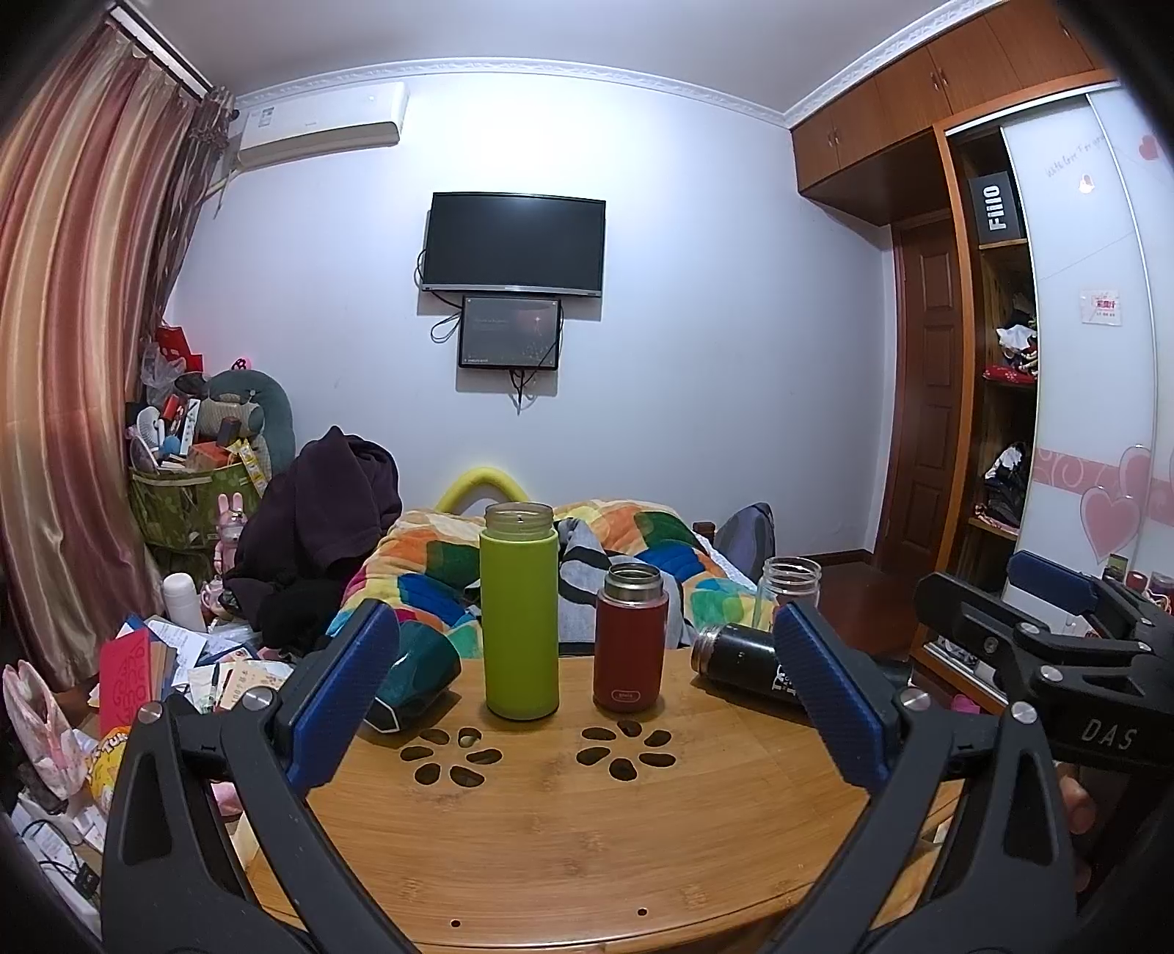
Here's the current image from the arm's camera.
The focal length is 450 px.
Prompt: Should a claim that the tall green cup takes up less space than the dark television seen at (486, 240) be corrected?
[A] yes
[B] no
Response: B

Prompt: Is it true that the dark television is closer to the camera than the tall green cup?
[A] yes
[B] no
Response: B

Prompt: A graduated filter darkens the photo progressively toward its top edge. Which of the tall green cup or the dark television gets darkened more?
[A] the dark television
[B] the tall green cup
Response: A

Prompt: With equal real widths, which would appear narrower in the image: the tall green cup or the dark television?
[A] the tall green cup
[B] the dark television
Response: B

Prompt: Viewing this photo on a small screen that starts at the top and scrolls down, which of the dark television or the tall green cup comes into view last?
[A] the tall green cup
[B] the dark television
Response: A

